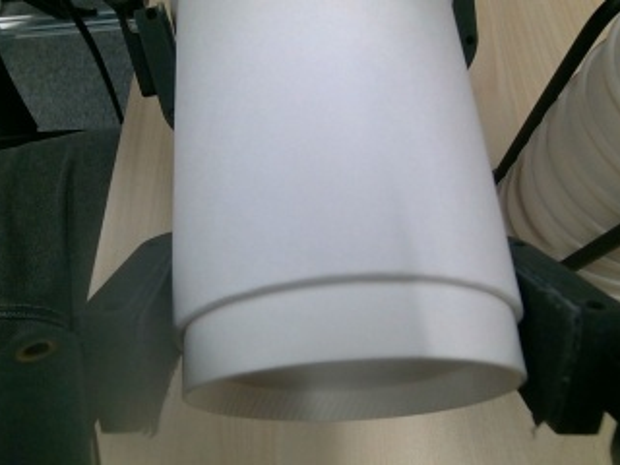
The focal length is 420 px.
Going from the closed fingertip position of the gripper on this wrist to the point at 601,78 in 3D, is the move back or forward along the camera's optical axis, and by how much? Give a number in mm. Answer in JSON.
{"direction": "forward", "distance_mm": 31}

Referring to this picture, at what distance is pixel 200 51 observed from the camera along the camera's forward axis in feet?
0.266

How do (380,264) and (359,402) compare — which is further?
(359,402)

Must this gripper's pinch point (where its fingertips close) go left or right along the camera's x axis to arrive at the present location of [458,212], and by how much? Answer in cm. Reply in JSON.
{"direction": "right", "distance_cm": 2.1}

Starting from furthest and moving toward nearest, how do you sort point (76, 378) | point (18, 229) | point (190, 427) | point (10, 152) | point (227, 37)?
point (10, 152), point (18, 229), point (190, 427), point (227, 37), point (76, 378)

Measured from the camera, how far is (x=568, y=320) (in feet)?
0.232

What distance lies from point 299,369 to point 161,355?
0.029m

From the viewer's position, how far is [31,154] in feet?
1.118

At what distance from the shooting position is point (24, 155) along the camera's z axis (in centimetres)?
33.9

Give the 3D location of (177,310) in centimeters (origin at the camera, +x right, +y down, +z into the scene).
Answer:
(-2.3, 1.4, 7.2)

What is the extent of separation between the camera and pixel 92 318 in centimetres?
6.7

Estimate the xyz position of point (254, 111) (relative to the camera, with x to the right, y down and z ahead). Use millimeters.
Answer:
(-9, -21, 71)

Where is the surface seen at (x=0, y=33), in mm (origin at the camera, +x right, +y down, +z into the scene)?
(-930, -598, 1214)

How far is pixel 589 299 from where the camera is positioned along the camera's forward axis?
0.072 meters

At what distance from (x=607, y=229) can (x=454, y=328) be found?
0.417 feet

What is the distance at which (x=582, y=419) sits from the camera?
0.241ft

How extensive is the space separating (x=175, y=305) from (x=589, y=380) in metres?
0.071

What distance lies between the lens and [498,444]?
0.202 metres

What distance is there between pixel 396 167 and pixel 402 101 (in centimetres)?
1.3

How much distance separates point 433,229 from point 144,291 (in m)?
0.051

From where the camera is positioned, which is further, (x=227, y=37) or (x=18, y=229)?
(x=18, y=229)

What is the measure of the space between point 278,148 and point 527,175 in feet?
0.516

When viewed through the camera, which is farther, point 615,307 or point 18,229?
point 18,229

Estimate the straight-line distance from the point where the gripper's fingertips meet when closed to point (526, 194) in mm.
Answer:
122

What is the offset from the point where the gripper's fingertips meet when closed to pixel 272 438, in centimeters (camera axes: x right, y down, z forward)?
(-2.2, 9.2, 9.0)

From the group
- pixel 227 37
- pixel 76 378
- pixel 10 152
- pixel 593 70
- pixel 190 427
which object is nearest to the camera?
pixel 76 378

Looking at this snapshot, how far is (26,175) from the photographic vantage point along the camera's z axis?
1.077 feet
